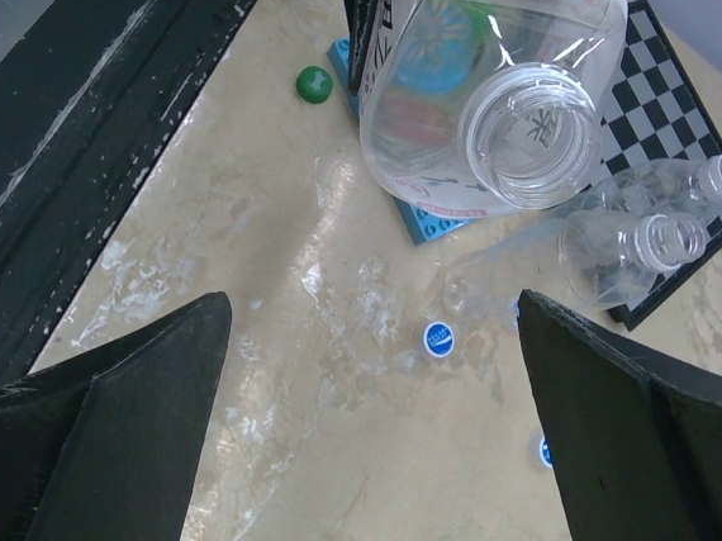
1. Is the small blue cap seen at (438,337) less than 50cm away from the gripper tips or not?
yes
